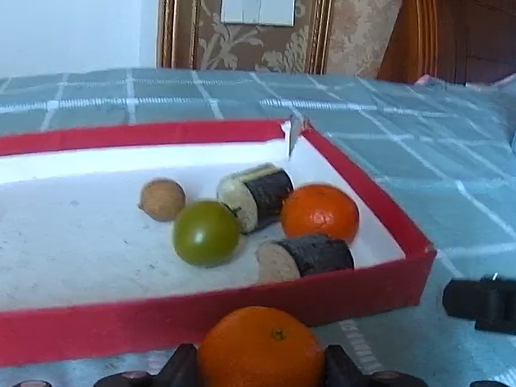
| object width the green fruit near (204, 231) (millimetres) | 34 |
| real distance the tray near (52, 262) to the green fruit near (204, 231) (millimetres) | 84 |
